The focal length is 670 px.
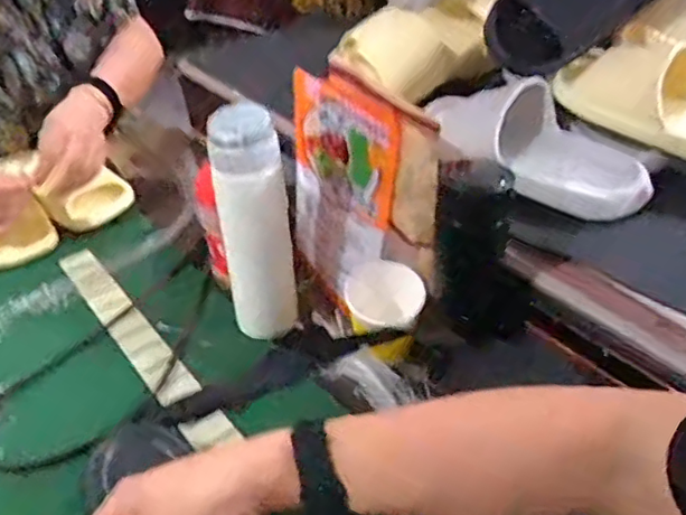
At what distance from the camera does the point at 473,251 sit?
586 millimetres

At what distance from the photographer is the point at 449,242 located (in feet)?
1.921

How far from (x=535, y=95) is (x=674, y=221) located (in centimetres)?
19.8

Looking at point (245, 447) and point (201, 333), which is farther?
point (201, 333)

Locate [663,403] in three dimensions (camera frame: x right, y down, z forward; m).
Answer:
(0.191, 0.087, 0.393)

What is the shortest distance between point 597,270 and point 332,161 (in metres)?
0.275

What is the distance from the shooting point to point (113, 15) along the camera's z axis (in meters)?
1.007

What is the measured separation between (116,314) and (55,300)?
0.083 metres

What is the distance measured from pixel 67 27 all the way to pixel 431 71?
1.722ft

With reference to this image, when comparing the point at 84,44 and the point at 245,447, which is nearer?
the point at 245,447

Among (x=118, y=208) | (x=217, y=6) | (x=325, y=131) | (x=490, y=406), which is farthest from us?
(x=217, y=6)

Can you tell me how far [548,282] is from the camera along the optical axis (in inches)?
23.06

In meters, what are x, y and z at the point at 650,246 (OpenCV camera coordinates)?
(0.283, -0.010, 0.605)

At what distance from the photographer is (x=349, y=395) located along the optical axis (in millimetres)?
620

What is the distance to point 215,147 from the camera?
589 mm

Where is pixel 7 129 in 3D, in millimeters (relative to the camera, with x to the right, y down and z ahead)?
(-468, -179, 962)

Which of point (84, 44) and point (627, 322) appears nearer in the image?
point (627, 322)

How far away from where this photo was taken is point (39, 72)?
96.8 centimetres

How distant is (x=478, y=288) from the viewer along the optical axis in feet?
1.964

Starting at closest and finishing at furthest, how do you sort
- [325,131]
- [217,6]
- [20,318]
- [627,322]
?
1. [627,322]
2. [325,131]
3. [20,318]
4. [217,6]

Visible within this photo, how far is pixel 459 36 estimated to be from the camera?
89.0 centimetres

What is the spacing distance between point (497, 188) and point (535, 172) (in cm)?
14.1

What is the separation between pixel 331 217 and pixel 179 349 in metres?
0.205
